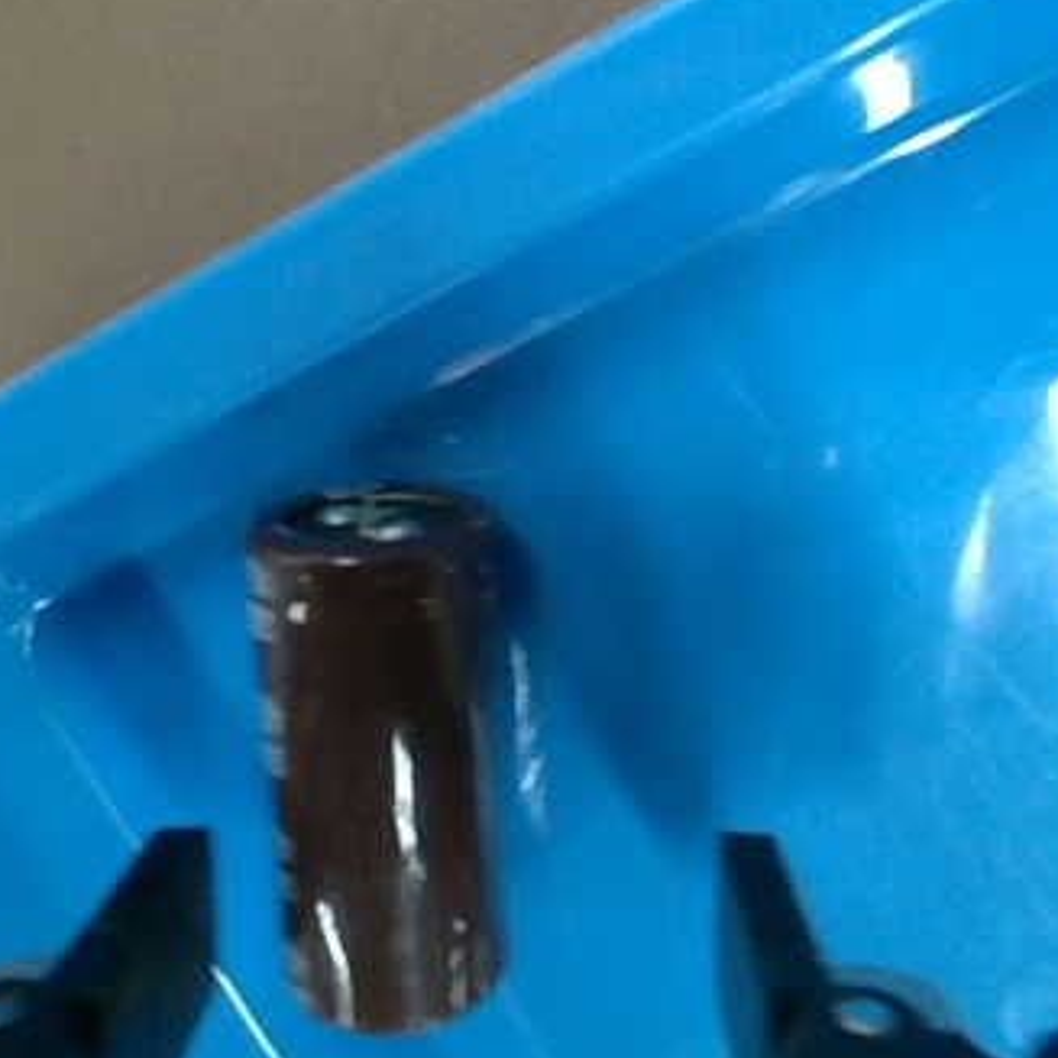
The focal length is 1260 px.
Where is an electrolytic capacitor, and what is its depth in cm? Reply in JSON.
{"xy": [380, 755], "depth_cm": 13.8}
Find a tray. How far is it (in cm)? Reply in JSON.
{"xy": [1049, 56], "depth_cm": 13.6}
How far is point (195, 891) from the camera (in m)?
0.151
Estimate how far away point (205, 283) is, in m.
0.126
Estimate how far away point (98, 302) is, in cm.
16.4
